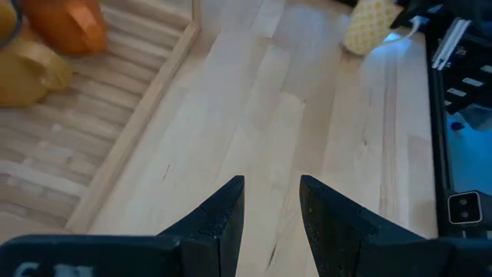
### How far across, left or right, is the orange mug at (67, 22) from the jaws?
Left by 0.256 m.

### How far across, left or right, is the yellow-patterned white mug at (374, 14) from the jaws?
Right by 0.207 m.

### How much more forward travel do the fingers need to be level with the orange mug at (67, 22)?
0.270 m.

### How much more must the gripper move forward for its fingers to be level with the yellow-patterned white mug at (374, 14)?
0.380 m.

